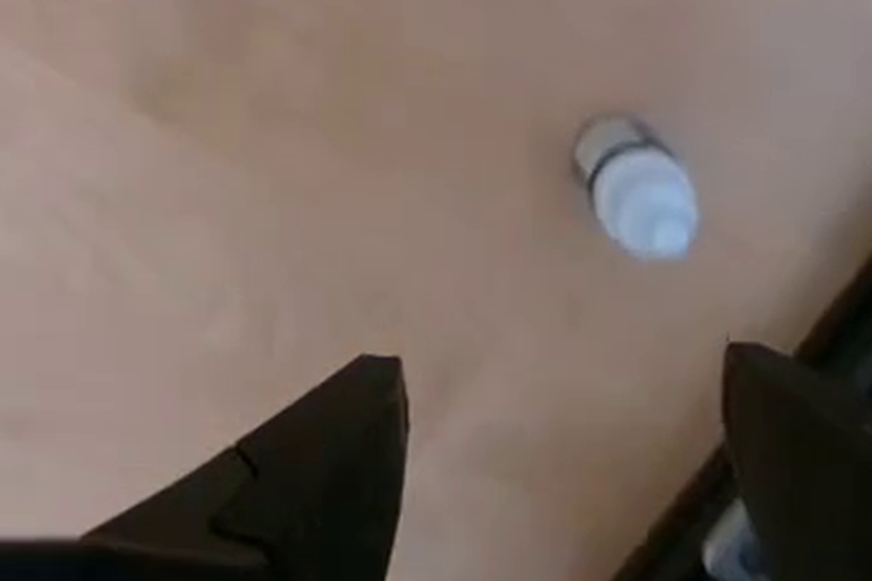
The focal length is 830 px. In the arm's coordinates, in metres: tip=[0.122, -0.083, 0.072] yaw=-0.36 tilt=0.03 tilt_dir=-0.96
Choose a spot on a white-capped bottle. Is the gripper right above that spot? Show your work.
White-capped bottle: pixel (633, 189)
Where the gripper would land: (527, 181)
Error right in the image ≈ 0.017 m
Error up in the image ≈ 0.009 m
Image right, in the arm's axes = (cos(yaw), sin(yaw)) = (cos(-0.36), sin(-0.36)) = (0.936, -0.352)
Image up, in the arm's axes = (-sin(yaw), cos(yaw)) = (0.352, 0.936)
Move = error right × image right + error up × image up = 0.017 × (0.936, -0.352) + 0.009 × (0.352, 0.936) = (0.019, 0.002) m
Target = tip + move = (0.122, -0.083) + (0.019, 0.002) = (0.141, -0.081) m
Length of the move = √(0.019² + 0.002²) = 0.019 m
Lined up (within 0.02 m)? 0.019 < 0.02, so yes
